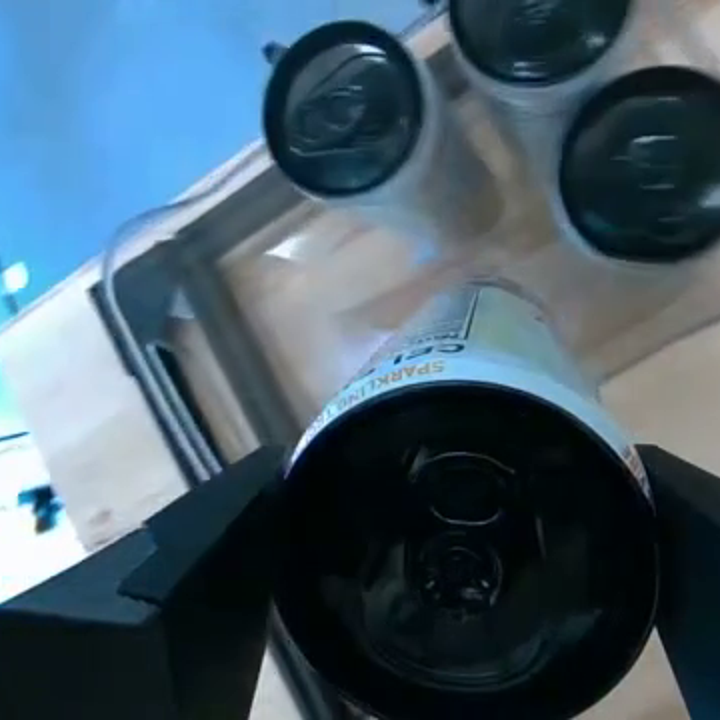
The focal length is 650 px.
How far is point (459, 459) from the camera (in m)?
0.09
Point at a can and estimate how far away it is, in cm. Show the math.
Location: (467, 593)
Endpoints: (301, 651), (618, 428)
Span in pixels = sqrt((618 - 301)^2 + (651 - 428)^2) = 388 px
True span: about 5.4 cm
Depth = focal length * true span / span in pixels = 650 * 5.4 / 388 = 9.0 cm
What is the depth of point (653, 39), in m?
0.33
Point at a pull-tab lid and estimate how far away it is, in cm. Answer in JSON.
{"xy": [343, 97], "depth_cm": 20.6}
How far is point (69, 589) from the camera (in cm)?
6.0
